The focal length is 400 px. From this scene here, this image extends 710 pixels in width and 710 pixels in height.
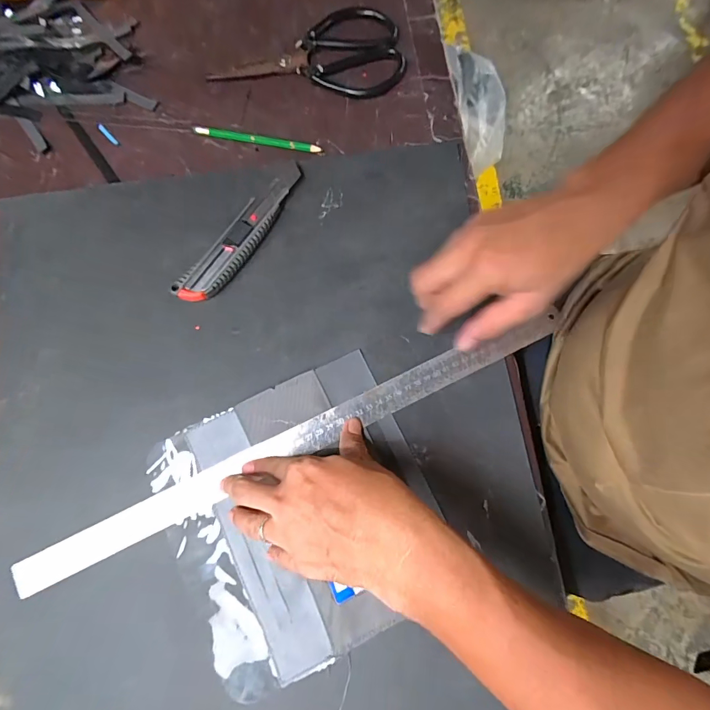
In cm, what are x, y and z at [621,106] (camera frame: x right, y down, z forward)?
(92.0, -85.9, 137.3)

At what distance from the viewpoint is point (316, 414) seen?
0.366 m

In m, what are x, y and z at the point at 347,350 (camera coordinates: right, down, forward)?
(-0.007, -0.004, 0.378)

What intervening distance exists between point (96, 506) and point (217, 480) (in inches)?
4.20

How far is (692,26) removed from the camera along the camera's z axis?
142.8 centimetres

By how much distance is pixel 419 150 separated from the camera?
0.420 meters

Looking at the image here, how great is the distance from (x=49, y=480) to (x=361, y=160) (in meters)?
0.423

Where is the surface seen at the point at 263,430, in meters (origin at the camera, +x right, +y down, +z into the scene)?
(-0.082, 0.067, 0.365)

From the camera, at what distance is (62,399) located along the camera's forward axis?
0.378 m

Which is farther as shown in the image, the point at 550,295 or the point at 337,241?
the point at 337,241

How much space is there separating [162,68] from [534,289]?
477 mm

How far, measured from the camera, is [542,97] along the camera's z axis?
1365 millimetres

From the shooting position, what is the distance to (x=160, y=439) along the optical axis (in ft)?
1.192

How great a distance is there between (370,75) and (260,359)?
13.34 inches

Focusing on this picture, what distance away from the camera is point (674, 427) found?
0.266 metres

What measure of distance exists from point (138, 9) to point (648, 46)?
5.841 feet

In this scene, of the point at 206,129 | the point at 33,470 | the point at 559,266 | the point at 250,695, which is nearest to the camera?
the point at 559,266

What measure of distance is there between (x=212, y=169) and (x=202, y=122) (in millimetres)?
67

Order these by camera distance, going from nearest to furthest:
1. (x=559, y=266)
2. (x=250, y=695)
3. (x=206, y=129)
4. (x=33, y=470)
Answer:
(x=559, y=266)
(x=250, y=695)
(x=33, y=470)
(x=206, y=129)

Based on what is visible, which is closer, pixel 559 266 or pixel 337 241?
pixel 559 266

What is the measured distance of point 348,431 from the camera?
13.83 inches

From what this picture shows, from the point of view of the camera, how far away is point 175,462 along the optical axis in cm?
35.9

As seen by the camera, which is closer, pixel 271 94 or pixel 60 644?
pixel 60 644
